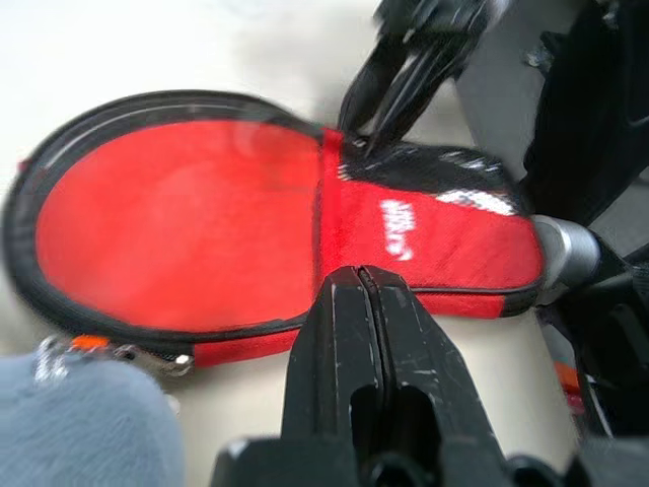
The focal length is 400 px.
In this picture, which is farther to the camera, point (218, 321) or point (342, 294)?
point (218, 321)

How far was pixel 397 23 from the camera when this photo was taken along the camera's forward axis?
0.21 meters

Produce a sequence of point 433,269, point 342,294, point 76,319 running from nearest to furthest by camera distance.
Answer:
point 342,294 < point 76,319 < point 433,269

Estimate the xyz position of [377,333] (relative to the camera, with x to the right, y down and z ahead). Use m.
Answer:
(0.009, 0.015, 0.068)

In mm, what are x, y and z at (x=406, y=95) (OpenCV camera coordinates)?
(45, -83, 220)

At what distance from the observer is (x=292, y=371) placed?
0.215ft

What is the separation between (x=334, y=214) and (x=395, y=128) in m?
0.07

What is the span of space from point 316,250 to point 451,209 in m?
0.09

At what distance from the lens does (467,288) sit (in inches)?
8.10

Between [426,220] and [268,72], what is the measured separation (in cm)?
19.6

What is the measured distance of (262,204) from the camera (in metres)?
0.21

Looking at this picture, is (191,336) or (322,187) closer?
(191,336)

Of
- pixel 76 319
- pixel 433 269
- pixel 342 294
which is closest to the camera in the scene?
pixel 342 294

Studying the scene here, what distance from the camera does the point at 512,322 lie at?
0.23m

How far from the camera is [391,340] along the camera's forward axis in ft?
0.22

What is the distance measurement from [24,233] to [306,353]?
160 millimetres

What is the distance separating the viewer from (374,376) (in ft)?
0.20

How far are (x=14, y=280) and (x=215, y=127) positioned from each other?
0.419 feet

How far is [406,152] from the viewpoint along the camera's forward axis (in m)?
0.25

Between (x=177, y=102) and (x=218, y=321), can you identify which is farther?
(x=177, y=102)

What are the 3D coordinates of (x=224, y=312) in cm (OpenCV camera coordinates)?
(-4.2, 2.8, 16.6)

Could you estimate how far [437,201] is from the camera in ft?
0.77
